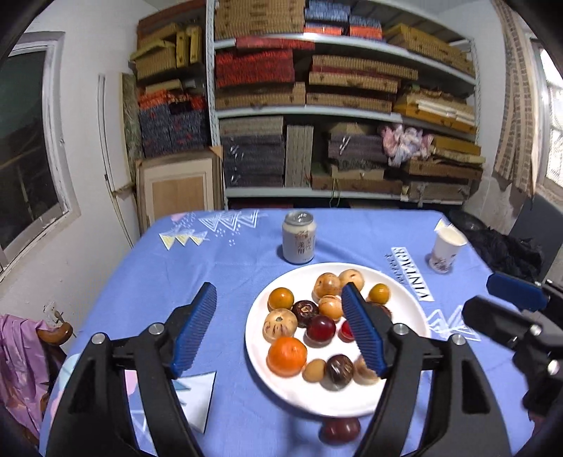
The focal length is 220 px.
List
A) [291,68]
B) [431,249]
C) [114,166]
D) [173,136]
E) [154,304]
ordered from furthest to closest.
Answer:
[173,136], [114,166], [291,68], [431,249], [154,304]

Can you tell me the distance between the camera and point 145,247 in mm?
468

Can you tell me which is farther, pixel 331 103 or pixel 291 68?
pixel 331 103

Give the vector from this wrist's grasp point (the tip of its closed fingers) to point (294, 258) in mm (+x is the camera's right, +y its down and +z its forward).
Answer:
(32, 17, 288)

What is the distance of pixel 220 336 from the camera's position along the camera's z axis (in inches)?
11.17

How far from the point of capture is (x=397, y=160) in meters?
1.099

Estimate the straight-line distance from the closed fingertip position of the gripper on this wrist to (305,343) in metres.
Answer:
0.185

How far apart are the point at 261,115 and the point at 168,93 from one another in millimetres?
750

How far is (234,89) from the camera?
1042 mm

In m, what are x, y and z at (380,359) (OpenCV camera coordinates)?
(0.037, 0.046, 0.062)

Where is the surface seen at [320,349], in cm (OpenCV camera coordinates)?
(5.7, 15.9, 25.8)

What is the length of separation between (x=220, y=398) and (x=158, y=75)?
1733 millimetres

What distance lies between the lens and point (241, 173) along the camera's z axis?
1.349 meters

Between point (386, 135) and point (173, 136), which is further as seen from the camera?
point (173, 136)

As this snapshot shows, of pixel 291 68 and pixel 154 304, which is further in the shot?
pixel 291 68

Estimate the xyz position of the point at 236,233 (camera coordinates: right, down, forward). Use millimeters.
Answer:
(-100, 4, 525)

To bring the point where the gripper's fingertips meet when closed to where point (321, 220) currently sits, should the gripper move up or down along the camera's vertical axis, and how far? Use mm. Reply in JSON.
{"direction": "up", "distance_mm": 63}

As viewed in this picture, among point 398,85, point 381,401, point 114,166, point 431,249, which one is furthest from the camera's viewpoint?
point 114,166

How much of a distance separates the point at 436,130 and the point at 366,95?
21.67 inches

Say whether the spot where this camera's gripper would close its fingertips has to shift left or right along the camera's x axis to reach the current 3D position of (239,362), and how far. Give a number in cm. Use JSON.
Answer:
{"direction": "left", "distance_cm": 5.2}

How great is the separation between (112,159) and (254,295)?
1.369m

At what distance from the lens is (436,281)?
1.143 feet

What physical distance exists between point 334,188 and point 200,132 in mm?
949

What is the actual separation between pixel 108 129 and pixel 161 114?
39.4 centimetres

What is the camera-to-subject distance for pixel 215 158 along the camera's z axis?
1212mm

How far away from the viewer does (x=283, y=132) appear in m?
1.235

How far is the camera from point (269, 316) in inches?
10.88
